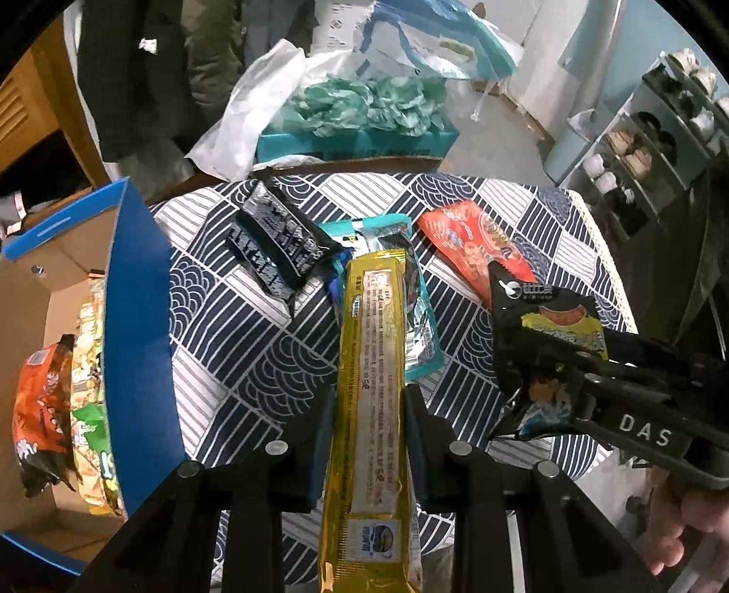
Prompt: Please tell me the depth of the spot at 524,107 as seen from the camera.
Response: 50.3 in

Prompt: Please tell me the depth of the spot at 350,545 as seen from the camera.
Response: 2.8 in

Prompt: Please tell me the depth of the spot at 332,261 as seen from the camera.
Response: 9.0 in

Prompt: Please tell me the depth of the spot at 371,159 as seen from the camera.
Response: 17.7 in

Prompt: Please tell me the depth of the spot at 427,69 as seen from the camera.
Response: 12.4 in

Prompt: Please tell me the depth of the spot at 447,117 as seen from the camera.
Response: 16.2 in

